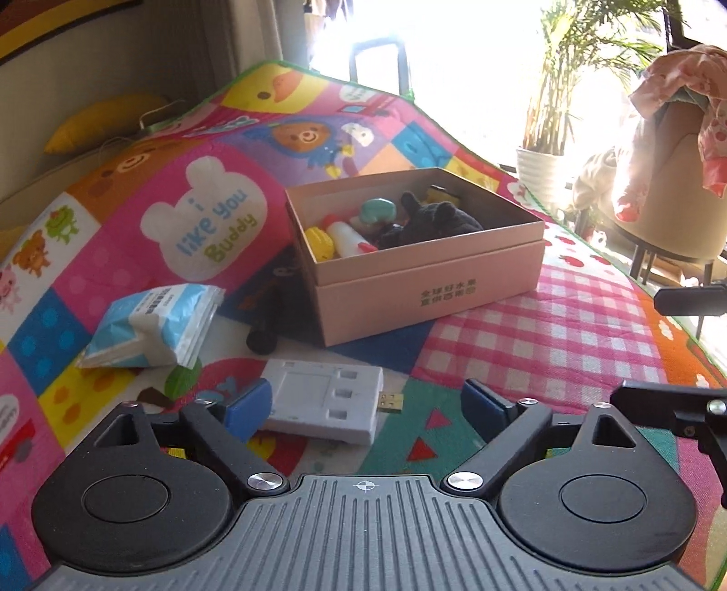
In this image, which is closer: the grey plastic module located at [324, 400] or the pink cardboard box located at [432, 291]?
The grey plastic module.
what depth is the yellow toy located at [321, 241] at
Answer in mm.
328 mm.
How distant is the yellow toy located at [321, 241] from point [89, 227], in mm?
289 mm.
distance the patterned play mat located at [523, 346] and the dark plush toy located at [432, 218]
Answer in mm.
124 mm.
